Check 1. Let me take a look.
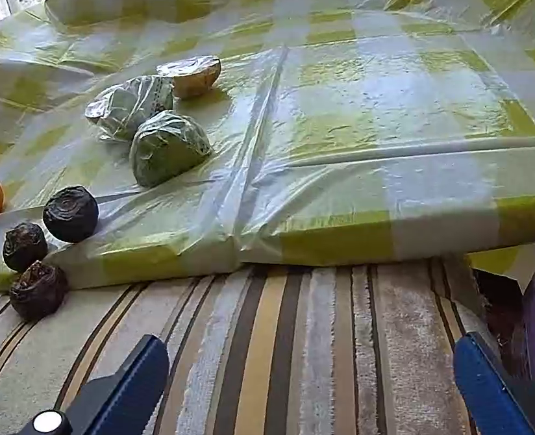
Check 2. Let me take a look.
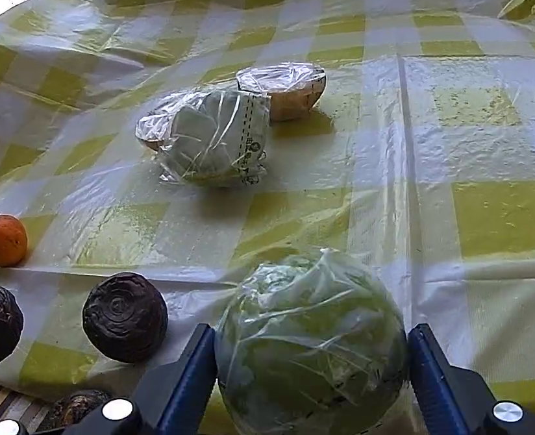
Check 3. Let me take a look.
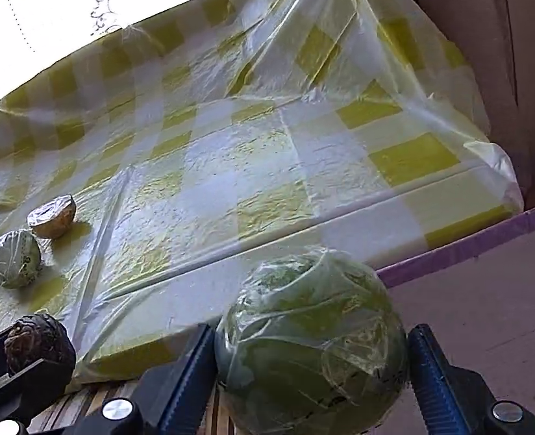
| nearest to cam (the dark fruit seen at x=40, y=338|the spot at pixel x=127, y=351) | the dark fruit seen at x=40, y=338 |
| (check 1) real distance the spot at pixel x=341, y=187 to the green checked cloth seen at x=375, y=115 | 8 centimeters |
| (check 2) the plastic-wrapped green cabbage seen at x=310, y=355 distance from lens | 9 centimeters |
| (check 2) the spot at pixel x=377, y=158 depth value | 22 centimeters |
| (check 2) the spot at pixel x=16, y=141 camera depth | 40 centimeters |
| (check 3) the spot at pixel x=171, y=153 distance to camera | 48 centimeters |
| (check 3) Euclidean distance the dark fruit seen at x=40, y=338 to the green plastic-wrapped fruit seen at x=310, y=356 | 12 centimeters |
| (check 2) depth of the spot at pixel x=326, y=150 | 24 centimeters |
